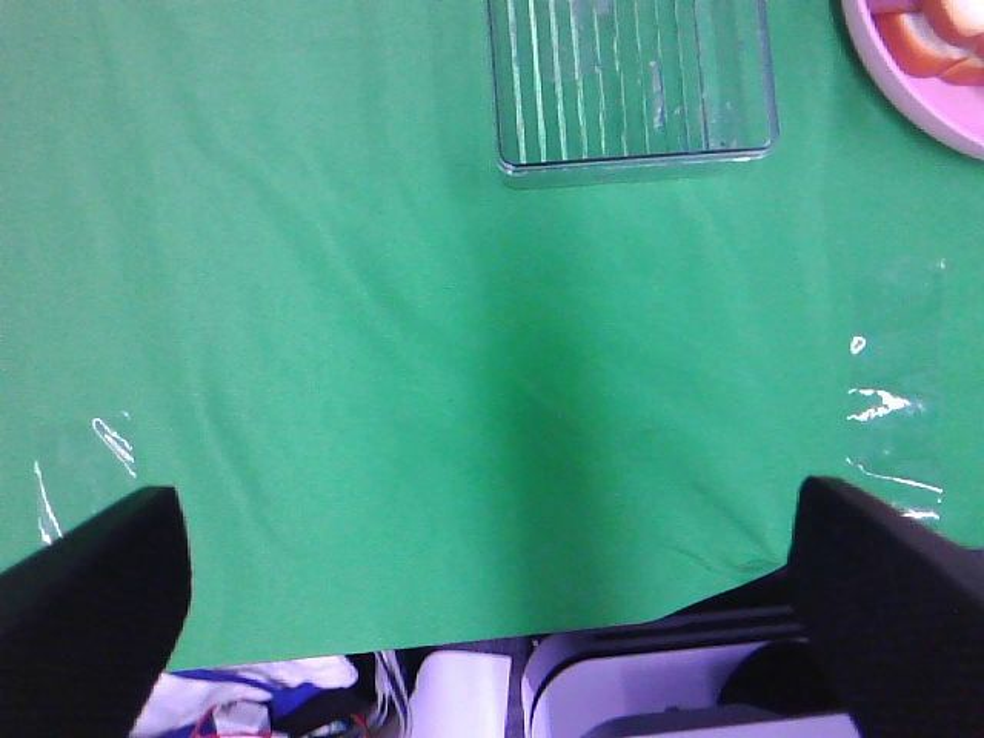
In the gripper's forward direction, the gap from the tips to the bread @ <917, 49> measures 31.4 centimeters.
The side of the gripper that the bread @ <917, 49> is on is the right.
